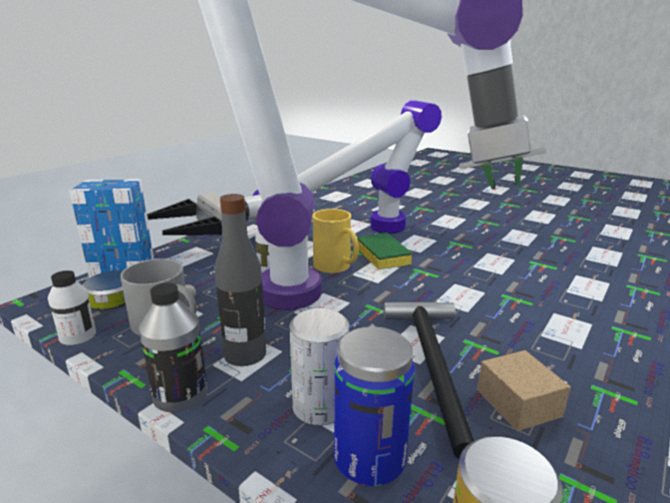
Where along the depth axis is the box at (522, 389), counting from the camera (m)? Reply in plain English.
I'd say 0.541 m.
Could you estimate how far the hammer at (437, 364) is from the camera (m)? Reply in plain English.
I'd say 0.615 m.
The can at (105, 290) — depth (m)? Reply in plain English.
0.767 m from the camera.
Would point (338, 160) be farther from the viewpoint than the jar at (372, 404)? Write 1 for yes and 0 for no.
1
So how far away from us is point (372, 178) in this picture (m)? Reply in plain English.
Estimated at 1.093 m.
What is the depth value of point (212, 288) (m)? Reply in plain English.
About 0.849 m.
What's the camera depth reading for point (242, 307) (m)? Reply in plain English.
Approximately 0.612 m.
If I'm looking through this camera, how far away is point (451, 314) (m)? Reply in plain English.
The camera is 0.748 m from point (451, 314).
